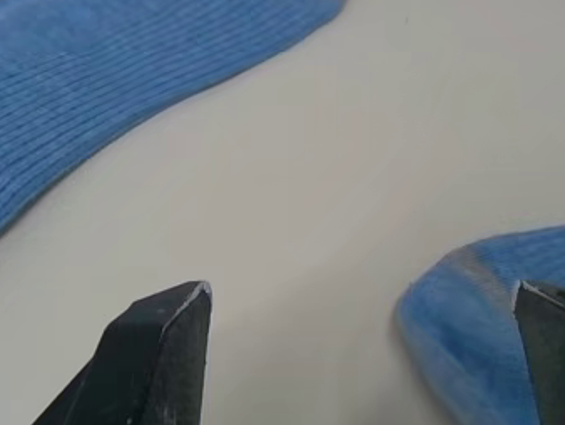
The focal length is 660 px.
Operator: What is the distance between the camera and the surface at 408,340? A rough figure will do.
Robot: 16 centimetres
Operator: does the surface at 161,402 exceed 3.5 centimetres in distance from the camera
Robot: yes
Operator: The surface at 92,400 is how far from the camera? A rough figure will do.
Robot: 7 centimetres
Operator: What's farther from the viewpoint: the surface at 61,136 or the surface at 178,40?
Robot: the surface at 178,40
